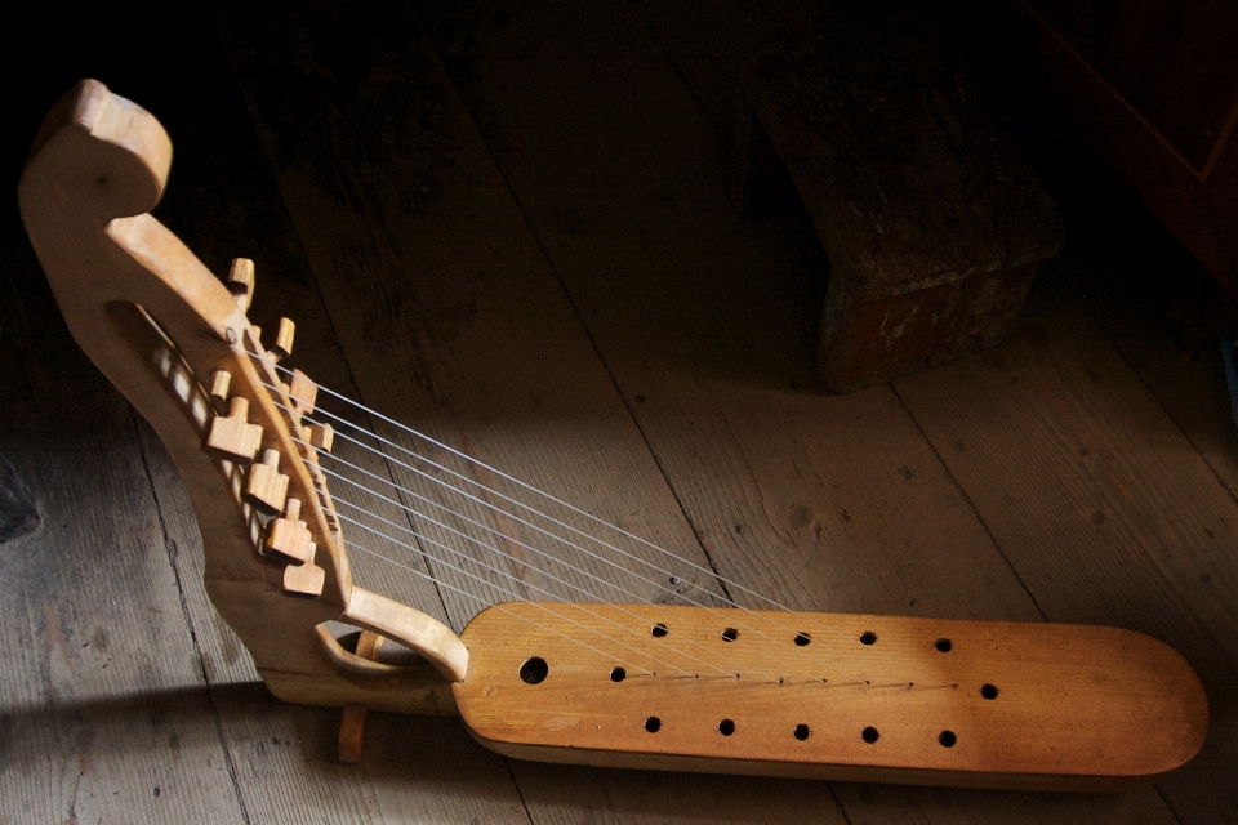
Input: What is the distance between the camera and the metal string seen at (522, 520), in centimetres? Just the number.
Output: 122.5
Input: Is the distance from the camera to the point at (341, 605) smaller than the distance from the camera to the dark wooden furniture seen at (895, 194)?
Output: yes
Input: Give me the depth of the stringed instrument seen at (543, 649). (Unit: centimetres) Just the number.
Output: 110.7
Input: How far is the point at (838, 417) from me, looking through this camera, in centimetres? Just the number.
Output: 127.7
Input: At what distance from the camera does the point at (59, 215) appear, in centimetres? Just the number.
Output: 81.5
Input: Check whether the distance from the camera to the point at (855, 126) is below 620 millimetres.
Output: no
